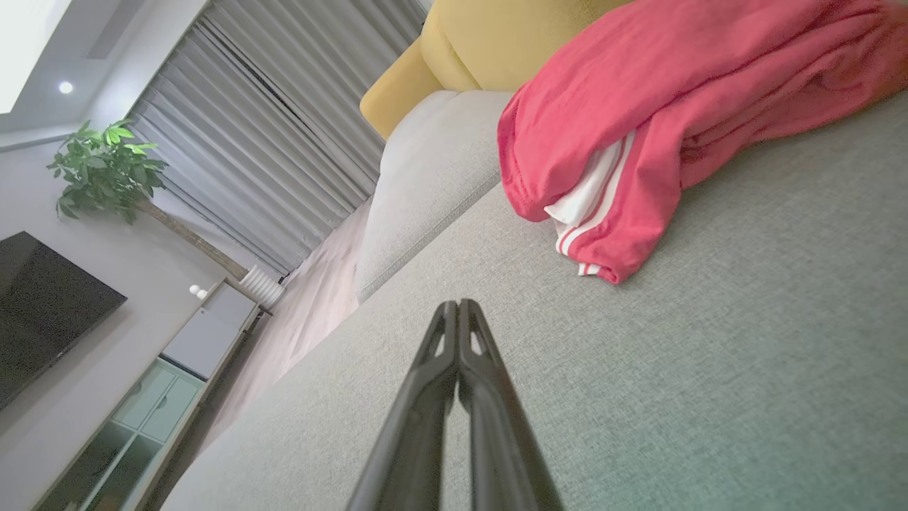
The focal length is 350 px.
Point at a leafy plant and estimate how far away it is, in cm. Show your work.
Pixel: (106, 167)
Edges: (70, 216), (135, 138)
Span in pixels = √((135 − 70)² + (216 − 138)²) = 102 px
Physical span ≈ 77.9 cm
Distance = focal length × physical span / span in pixels = 350 × 77.9 / 102 = 267.3 cm
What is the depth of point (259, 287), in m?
3.16
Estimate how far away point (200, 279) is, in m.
3.02
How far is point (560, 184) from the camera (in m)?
0.23
